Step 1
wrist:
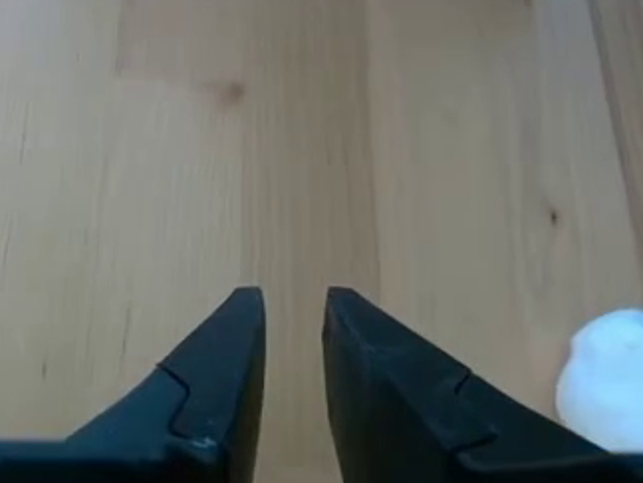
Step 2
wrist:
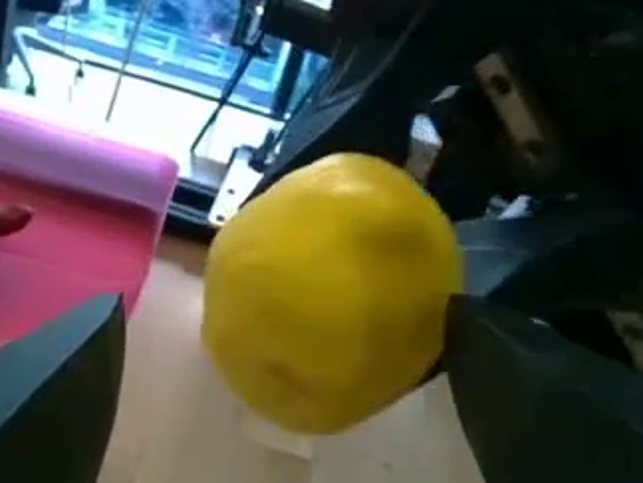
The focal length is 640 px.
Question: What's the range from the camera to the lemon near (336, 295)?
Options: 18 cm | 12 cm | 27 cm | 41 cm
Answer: 12 cm

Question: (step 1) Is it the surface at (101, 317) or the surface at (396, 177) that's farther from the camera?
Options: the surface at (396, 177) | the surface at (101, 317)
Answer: the surface at (396, 177)

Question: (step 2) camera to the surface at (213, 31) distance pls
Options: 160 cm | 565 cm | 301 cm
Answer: 301 cm

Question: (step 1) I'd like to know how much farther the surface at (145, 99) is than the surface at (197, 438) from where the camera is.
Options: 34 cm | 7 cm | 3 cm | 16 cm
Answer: 16 cm

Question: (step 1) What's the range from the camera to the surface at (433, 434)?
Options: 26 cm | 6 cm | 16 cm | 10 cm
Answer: 6 cm

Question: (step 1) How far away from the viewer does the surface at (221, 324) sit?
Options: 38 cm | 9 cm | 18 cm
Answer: 9 cm

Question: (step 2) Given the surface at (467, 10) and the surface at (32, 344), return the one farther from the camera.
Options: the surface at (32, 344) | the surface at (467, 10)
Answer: the surface at (467, 10)

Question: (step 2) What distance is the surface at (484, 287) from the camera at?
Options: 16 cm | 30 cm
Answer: 16 cm

